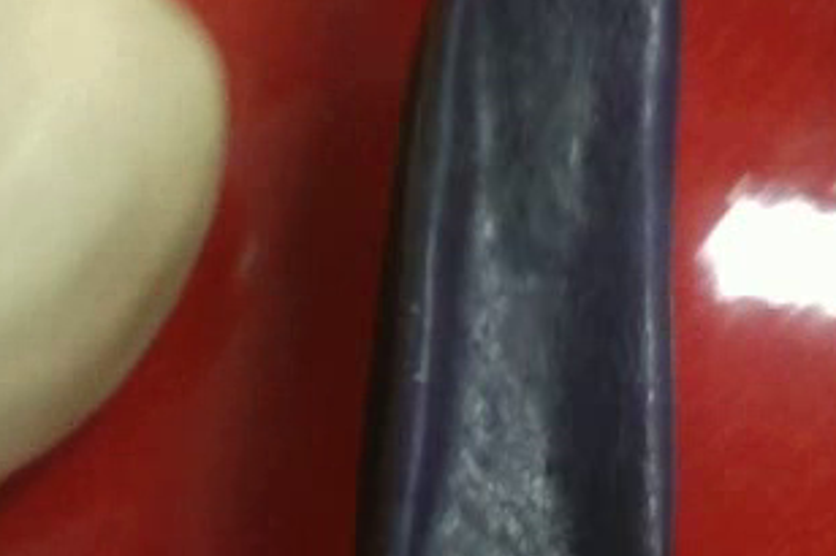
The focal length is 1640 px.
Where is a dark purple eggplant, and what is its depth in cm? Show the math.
Location: (517, 465)
Endpoints: (384, 316), (669, 328)
Size in pixels = √((669 - 384)² + (328 - 316)²) = 285 px
Real size ≈ 3.0 cm
Depth = focal length × real size / size in pixels = 1640 × 3.0 / 285 = 17.3 cm
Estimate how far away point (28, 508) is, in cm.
24.7
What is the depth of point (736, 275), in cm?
24.6
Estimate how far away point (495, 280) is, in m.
0.170
